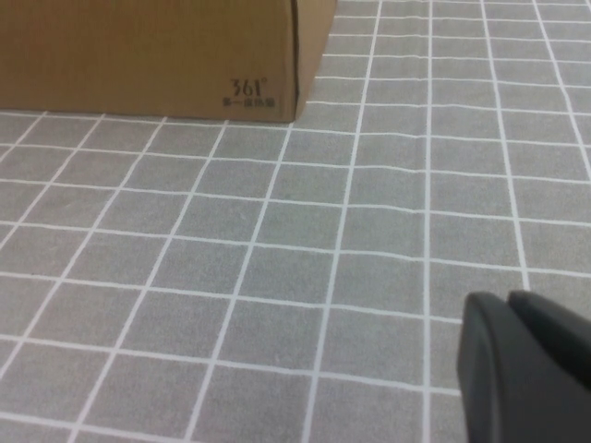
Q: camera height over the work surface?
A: 8.6 inches
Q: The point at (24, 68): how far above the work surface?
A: 1.5 inches
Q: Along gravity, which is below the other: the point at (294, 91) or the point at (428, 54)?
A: the point at (428, 54)
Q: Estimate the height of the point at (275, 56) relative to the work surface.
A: 2.1 inches
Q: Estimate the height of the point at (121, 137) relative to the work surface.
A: 0.0 inches
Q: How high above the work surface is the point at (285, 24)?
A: 2.9 inches
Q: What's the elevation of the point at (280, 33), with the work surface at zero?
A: 2.7 inches
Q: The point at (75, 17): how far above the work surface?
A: 3.0 inches
